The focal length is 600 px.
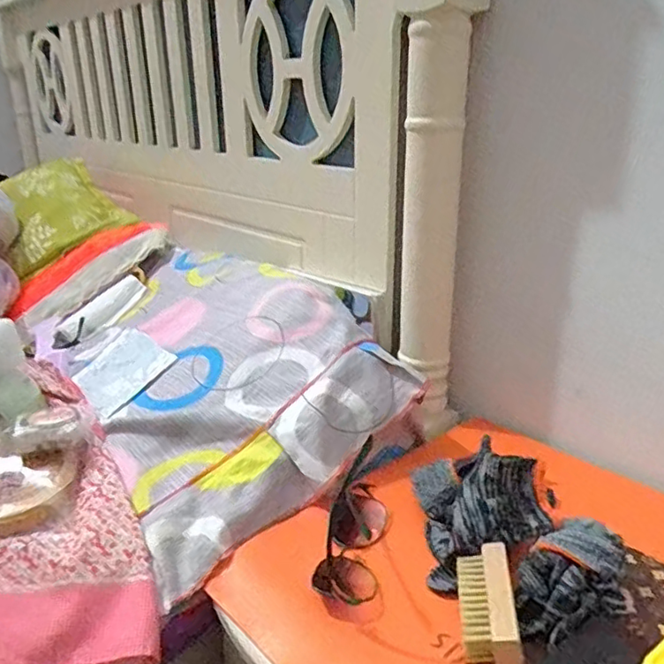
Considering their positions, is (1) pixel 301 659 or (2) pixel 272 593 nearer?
(1) pixel 301 659

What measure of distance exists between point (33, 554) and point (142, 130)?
3.242 feet

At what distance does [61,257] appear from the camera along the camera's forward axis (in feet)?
3.37

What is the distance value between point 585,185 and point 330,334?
309mm

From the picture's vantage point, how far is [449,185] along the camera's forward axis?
66.6 cm

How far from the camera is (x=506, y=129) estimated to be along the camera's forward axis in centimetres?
64.0

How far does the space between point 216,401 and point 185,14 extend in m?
0.70

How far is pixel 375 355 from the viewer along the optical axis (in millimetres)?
669

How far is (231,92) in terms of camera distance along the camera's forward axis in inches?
36.49

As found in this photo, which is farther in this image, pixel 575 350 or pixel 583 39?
pixel 575 350

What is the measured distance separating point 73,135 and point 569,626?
1.55 meters

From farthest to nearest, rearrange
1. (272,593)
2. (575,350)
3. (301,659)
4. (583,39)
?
(575,350), (583,39), (272,593), (301,659)

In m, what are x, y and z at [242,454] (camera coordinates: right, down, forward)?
(-0.089, 0.121, 0.593)

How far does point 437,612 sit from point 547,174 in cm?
44.1

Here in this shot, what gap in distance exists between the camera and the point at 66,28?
55.06 inches

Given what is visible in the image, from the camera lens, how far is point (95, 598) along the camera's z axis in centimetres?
47.9

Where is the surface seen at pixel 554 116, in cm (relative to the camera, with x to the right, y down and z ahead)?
(22.5, -21.9, 60.6)

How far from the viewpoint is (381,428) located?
2.085 feet

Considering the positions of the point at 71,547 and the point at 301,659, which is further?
the point at 71,547

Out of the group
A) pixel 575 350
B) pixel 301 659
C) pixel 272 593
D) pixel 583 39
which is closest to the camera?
pixel 301 659

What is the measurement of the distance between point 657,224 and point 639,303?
0.08 meters

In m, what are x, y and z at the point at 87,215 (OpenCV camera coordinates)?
(-0.439, -0.210, 1.074)

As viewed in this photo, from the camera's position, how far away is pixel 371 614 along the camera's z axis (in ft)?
1.53
